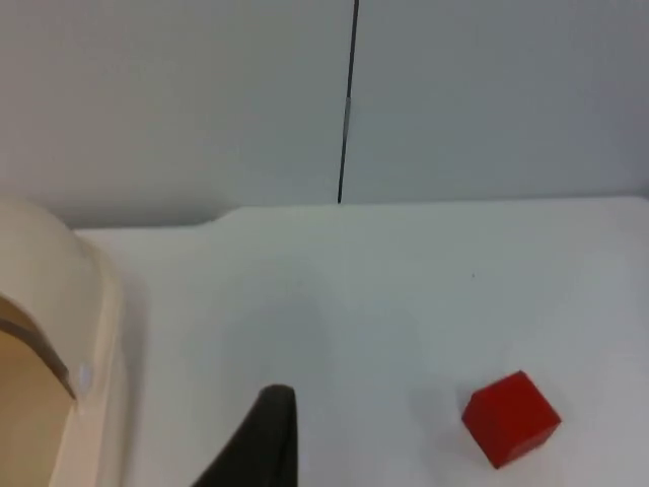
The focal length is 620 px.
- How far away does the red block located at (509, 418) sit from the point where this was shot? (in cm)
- Roughly 47.0 cm.
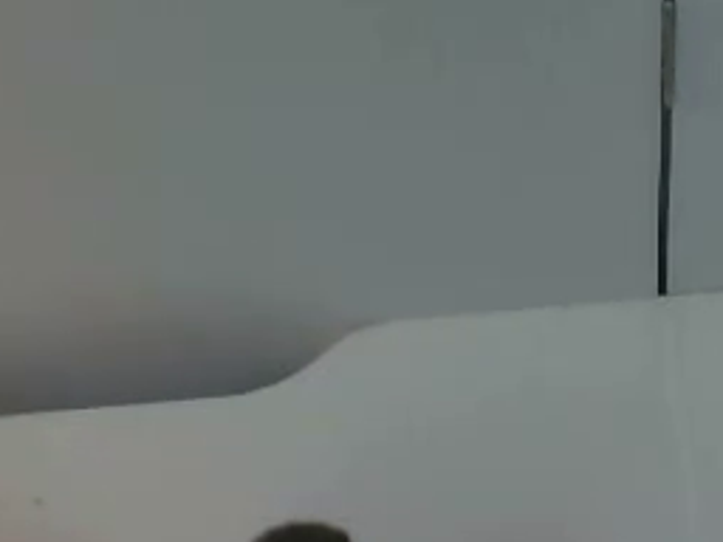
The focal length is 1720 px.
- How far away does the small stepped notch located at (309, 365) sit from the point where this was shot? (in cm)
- Roughly 64.6 cm.
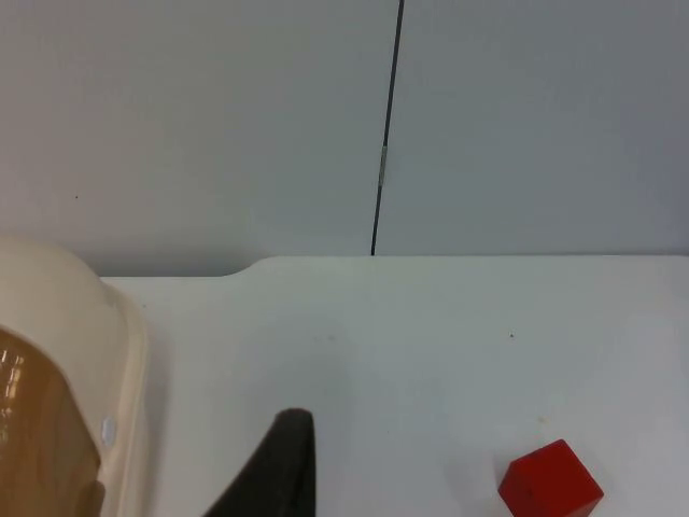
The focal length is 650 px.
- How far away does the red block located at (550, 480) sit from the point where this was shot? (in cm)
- Roughly 47.8 cm.
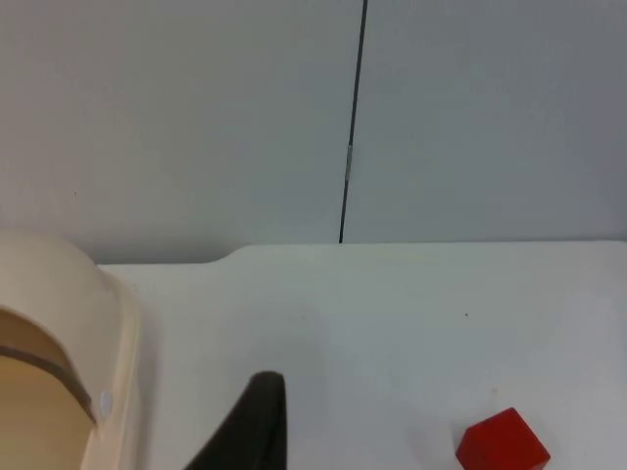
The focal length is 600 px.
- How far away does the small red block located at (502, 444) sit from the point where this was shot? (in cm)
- Roughly 48.4 cm.
